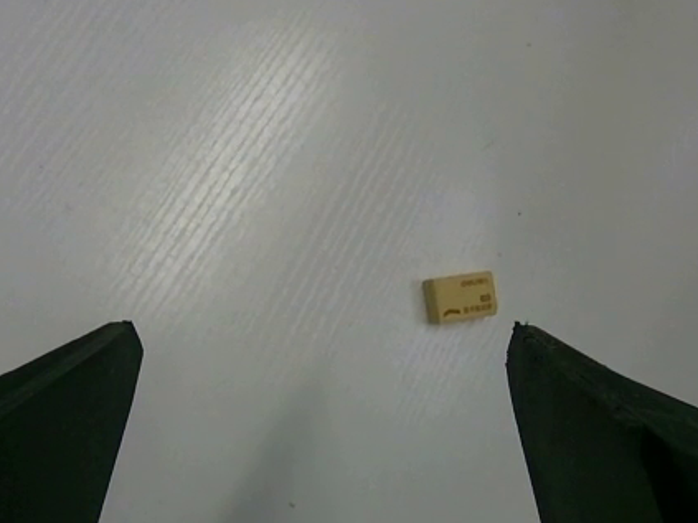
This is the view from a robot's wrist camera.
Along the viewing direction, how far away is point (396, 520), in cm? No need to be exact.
Roughly 30 centimeters from the viewpoint.
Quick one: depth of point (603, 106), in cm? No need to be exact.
That's 37 centimeters.
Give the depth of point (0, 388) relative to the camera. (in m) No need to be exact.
It's roughly 0.10 meters from the lens.
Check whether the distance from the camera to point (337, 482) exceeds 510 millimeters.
no
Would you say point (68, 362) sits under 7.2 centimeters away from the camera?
no
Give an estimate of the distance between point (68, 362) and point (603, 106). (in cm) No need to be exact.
It comes to 33 centimeters.
